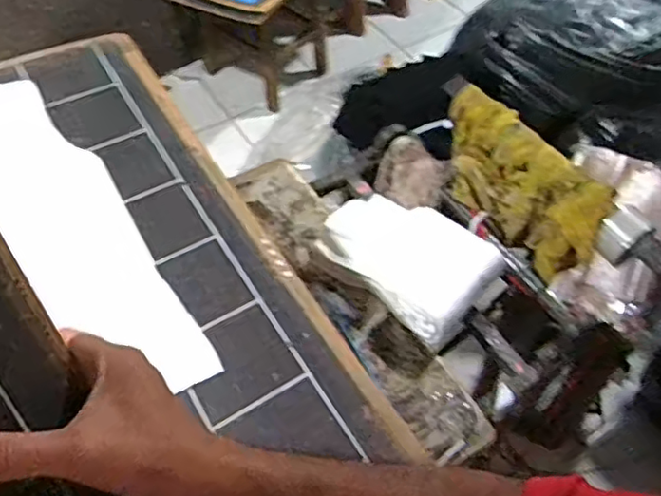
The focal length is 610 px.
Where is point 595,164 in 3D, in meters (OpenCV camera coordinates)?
(0.611, -0.191, 1.380)

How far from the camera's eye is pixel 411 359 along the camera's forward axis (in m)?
0.867

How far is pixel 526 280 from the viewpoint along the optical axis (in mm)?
928

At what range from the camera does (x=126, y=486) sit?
32.3 centimetres

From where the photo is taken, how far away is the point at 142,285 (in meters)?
0.653

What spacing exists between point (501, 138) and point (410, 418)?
19.70 inches

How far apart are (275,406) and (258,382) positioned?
0.029 metres

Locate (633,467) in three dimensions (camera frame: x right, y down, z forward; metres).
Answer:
(0.783, 0.568, 1.542)

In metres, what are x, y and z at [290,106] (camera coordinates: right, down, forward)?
(-0.138, -0.488, 2.142)

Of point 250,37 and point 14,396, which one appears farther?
point 250,37

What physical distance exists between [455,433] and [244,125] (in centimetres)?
167.6

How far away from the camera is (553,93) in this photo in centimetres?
162.4

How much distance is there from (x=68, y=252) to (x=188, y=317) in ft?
0.526

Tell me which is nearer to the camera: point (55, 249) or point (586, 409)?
point (55, 249)

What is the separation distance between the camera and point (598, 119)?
1.607m

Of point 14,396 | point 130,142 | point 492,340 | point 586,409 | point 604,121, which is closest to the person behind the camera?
point 14,396

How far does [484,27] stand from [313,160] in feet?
2.317

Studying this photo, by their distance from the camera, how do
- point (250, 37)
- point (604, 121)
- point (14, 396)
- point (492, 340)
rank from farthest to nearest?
point (250, 37) > point (604, 121) > point (492, 340) > point (14, 396)

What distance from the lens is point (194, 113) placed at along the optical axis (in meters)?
2.543

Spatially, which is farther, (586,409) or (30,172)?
(586,409)

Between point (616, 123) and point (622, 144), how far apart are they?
0.073 metres

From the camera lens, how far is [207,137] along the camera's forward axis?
2.268 meters

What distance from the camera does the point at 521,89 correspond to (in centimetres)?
165.1
